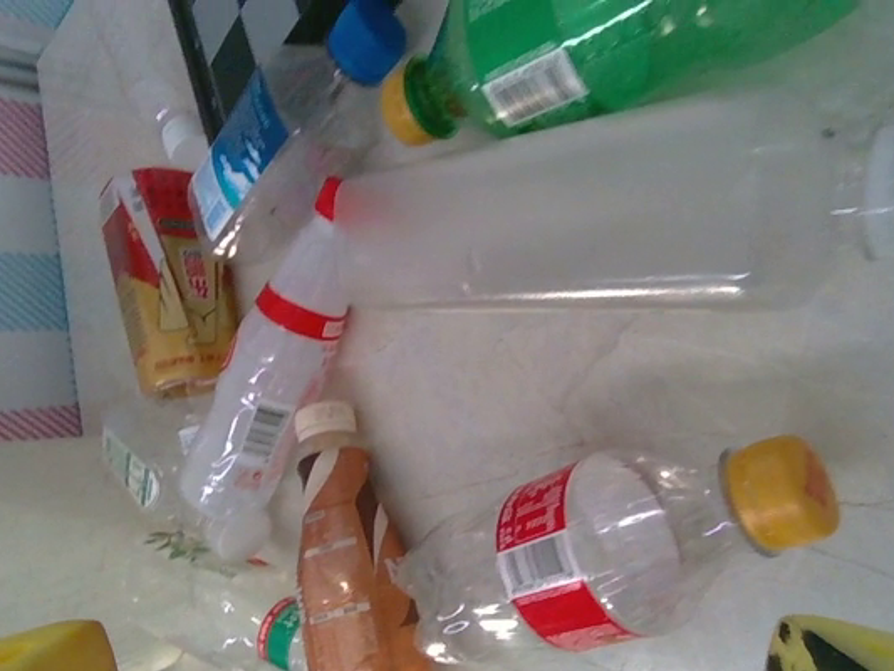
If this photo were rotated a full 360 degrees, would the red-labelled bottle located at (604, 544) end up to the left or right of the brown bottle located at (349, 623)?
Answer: Right
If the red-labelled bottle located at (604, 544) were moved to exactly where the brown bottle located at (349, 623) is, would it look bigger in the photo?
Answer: No
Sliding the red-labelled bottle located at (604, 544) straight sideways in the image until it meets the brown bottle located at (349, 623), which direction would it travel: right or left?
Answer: Left
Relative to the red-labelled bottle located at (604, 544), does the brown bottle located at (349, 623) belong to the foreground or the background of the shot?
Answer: The background
